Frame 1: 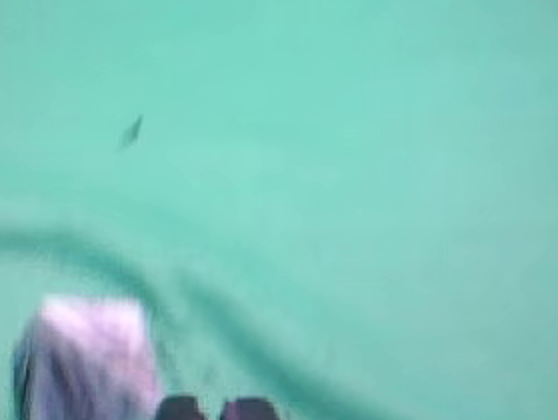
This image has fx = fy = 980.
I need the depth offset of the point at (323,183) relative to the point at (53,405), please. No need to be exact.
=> It's 80 millimetres deeper.
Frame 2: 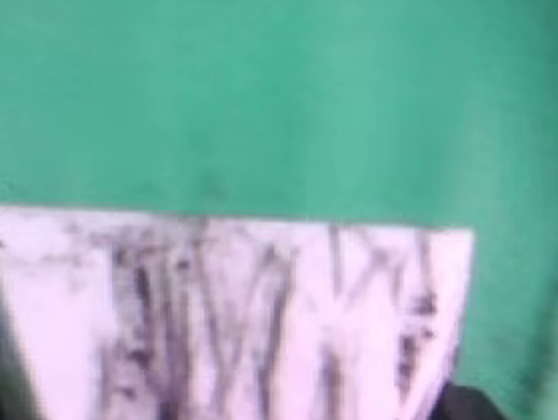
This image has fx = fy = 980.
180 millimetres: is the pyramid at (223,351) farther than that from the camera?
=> no
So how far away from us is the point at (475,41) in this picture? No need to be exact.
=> The point at (475,41) sits about 126 millimetres away.
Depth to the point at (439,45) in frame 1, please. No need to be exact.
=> Around 527 millimetres.
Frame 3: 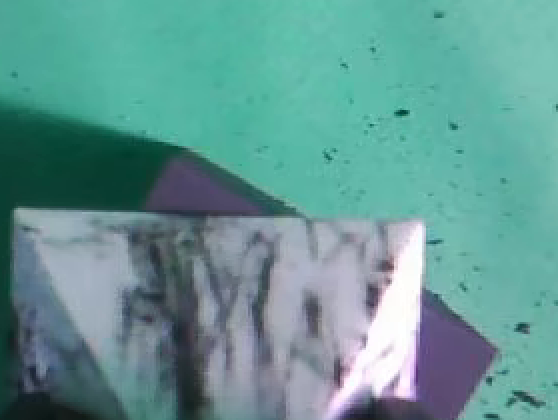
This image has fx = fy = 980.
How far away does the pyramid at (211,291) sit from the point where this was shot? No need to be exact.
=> It's about 110 millimetres away.
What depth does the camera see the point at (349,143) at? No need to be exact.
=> About 214 millimetres.
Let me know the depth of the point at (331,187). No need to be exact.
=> Estimated at 214 millimetres.
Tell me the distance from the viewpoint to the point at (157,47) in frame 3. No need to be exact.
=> About 210 millimetres.
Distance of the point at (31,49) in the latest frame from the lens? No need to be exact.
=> Estimated at 208 millimetres.
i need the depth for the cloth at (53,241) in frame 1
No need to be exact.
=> 477 millimetres, roughly.
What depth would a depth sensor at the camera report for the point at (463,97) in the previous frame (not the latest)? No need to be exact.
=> Looks like 128 millimetres.
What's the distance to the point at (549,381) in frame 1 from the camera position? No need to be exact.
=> Depth: 387 millimetres.
